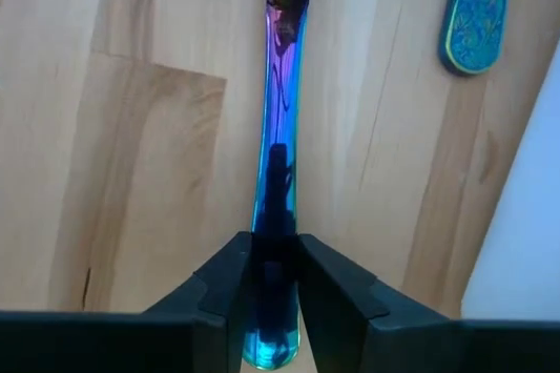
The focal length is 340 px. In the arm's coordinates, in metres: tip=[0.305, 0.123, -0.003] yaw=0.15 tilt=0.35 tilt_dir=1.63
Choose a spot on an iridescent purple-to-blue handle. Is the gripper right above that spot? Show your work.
Iridescent purple-to-blue handle: pixel (277, 158)
Where the gripper would land: (274, 251)
Gap right in the image: about 0.000 m
Gap up in the image: about 0.029 m
Image right, in the arm's axes = (cos(yaw), sin(yaw)) = (cos(0.15), sin(0.15)) = (0.989, 0.149)
Image up, in the arm's axes = (-sin(yaw), cos(yaw)) = (-0.149, 0.989)
Move = gap right * image right + gap up * image up = 0.000 * (0.989, 0.149) + 0.029 * (-0.149, 0.989) = (-0.004, 0.029) m
Goal = tip + move = (0.305, 0.123) + (-0.004, 0.029) = (0.301, 0.152) m
Distance to move = sqrt((-0.004)^2 + 0.029^2) = 0.029 m
Lined up (within 0.02 m)? 0.029 >= 0.02, so no
